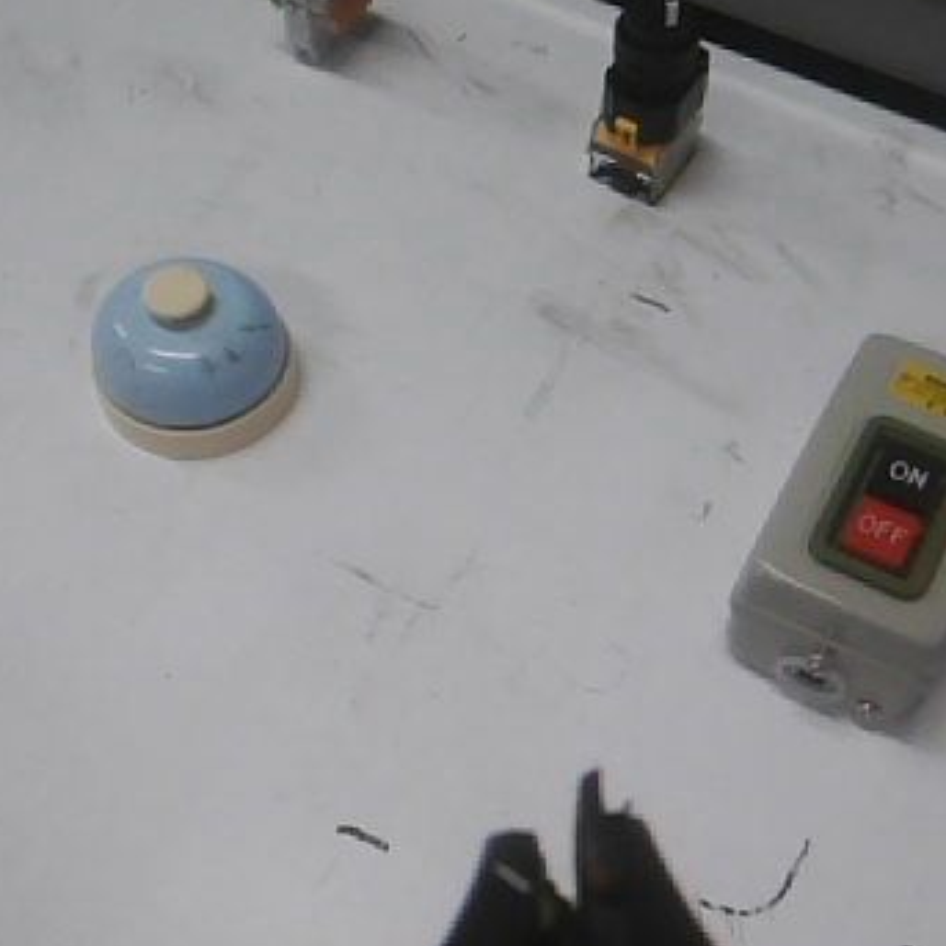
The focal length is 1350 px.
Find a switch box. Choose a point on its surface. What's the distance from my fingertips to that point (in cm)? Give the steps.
Where the fingertips would meet: pixel (581, 933), depth ≈ 11.7 cm
Switch box: pixel (850, 591), depth ≈ 35.3 cm
Forward = object depth - fingertip depth = 35.3 - 11.7 = 23.6 cm
Right of the fingertips ≈ 7.6 cm
Down from the fingertips ≈ -2.4 cm
Straight-line distance = √(forward² + right² + down²) = √(23.6² + 7.6² + (-2.4)²) = 24.9 cm
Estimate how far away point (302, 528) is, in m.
0.415
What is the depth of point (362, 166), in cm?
49.4
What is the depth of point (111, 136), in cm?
49.6
